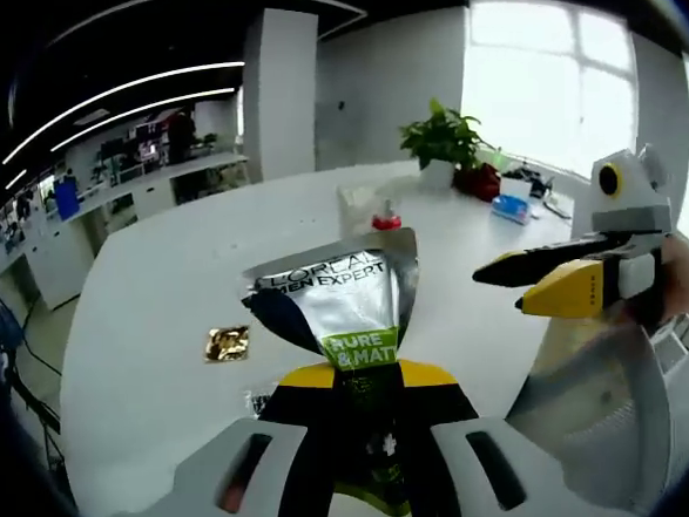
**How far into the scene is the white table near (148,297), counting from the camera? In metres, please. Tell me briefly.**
I'd say 0.379 meters.

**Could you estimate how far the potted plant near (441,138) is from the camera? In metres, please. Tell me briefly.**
The potted plant near (441,138) sits about 0.846 meters away.

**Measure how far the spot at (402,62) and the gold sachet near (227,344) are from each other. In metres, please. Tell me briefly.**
Around 2.962 meters, point to point.

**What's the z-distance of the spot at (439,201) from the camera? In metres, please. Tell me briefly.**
It's 0.838 meters away.

